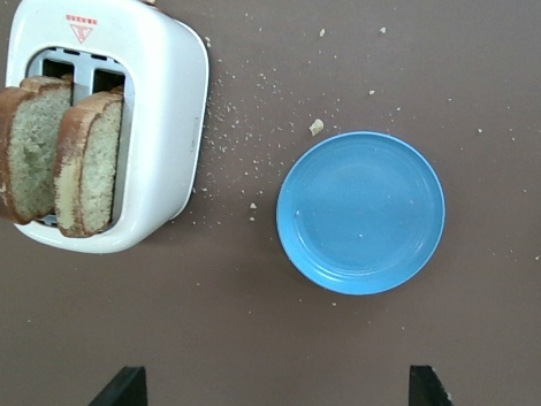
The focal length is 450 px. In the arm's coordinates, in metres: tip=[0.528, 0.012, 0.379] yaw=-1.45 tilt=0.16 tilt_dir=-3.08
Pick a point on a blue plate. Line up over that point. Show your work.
Blue plate: at (362, 201)
Going straight down, the gripper lands at: (301, 181)
Error right in the image ≈ 0.072 m
Error up in the image ≈ -0.028 m
Image right, in the arm's axes = (cos(yaw), sin(yaw)) = (cos(-1.45), sin(-1.45)) = (0.121, -0.993)
Image up, in the arm's axes = (-sin(yaw), cos(yaw)) = (0.993, 0.121)
Move = error right · image right + error up · image up = 0.072 · (0.121, -0.993) + (-0.028) · (0.993, 0.121) = (-0.019, -0.075) m
Goal = tip + move = (0.528, 0.012) + (-0.019, -0.075) = (0.509, -0.063) m
Length of the move = √((-0.019)² + (-0.075)²) = 0.077 m
Lined up before the move (within 0.02 m)? 0.077 ≥ 0.02, so no
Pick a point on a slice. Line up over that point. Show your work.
Slice: at (23, 116)
Going straight down, the gripper lands at: (301, 181)
Error right in the image ≈ -0.188 m
Error up in the image ≈ 0.090 m
Image right, in the arm's axes = (cos(yaw), sin(yaw)) = (cos(-1.45), sin(-1.45)) = (0.121, -0.993)
Image up, in the arm's axes = (-sin(yaw), cos(yaw)) = (0.993, 0.121)
Move = error right · image right + error up · image up = -0.188 · (0.121, -0.993) + 0.090 · (0.993, 0.121) = (0.067, 0.198) m
Goal = tip + move = (0.528, 0.012) + (0.067, 0.198) = (0.595, 0.210) m
Length of the move = √(0.067² + 0.198²) = 0.209 m
Lined up before the move (within 0.02 m)? 0.209 ≥ 0.02, so no
